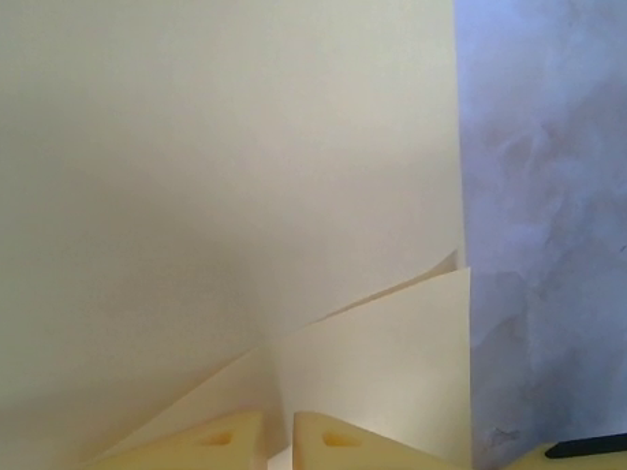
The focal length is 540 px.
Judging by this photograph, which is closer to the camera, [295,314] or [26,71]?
[26,71]

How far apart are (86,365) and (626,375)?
0.15m

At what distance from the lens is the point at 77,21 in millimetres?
66

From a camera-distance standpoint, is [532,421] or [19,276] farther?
[532,421]

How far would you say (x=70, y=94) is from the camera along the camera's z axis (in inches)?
2.63

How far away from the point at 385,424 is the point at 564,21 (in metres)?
0.09

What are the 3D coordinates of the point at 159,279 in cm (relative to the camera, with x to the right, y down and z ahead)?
(-2.3, 0.7, 7.8)

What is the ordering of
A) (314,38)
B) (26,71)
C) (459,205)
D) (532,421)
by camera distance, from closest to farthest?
(26,71) → (314,38) → (459,205) → (532,421)

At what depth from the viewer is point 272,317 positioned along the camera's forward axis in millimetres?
91

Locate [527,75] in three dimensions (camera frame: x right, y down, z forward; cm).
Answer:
(4.4, -3.3, 11.5)

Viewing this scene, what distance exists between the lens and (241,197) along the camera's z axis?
8.3 cm

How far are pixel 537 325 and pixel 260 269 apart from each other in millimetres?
79

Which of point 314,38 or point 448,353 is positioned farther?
point 448,353

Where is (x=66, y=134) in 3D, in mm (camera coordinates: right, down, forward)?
(-32, -13, 68)

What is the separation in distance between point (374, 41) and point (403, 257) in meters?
0.04

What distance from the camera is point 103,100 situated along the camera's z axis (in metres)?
0.07

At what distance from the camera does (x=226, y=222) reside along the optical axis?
83 millimetres

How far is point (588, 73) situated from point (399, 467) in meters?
0.10

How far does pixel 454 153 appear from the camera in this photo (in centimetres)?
10.7

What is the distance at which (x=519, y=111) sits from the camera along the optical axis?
11.5 cm

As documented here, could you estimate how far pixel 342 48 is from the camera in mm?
88

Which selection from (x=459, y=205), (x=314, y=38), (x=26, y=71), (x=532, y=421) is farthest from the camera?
(x=532, y=421)
